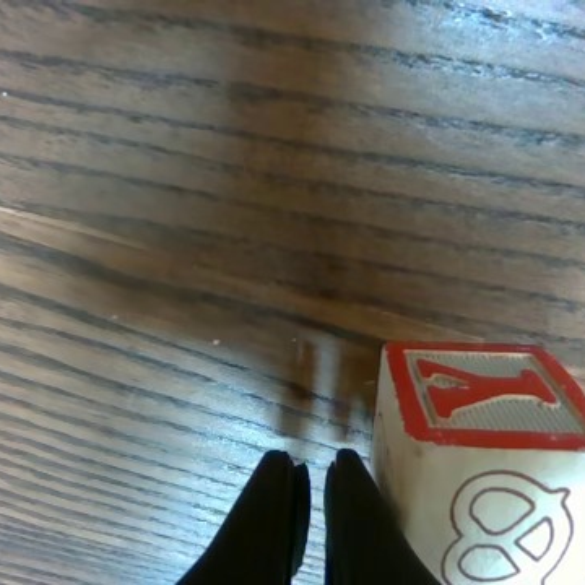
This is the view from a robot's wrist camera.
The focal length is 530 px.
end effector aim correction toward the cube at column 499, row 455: 3 centimetres right, then 2 centimetres up
